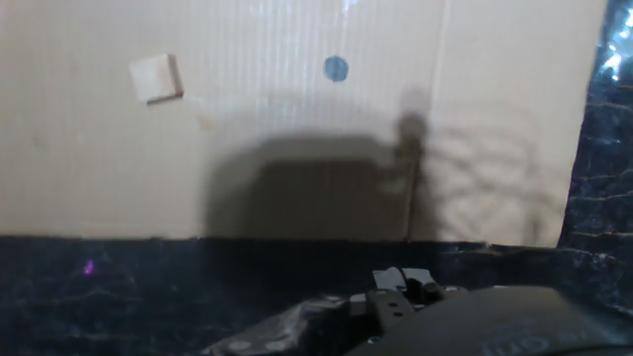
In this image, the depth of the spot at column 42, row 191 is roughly 39.0 cm.
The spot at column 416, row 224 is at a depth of 42.8 cm.
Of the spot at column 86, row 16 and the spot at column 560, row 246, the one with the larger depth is the spot at column 560, row 246.
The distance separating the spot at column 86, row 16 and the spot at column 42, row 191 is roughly 15.4 cm.
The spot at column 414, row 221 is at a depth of 42.7 cm.
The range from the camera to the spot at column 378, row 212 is 42.2 cm.
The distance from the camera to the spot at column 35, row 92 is 36.9 cm.
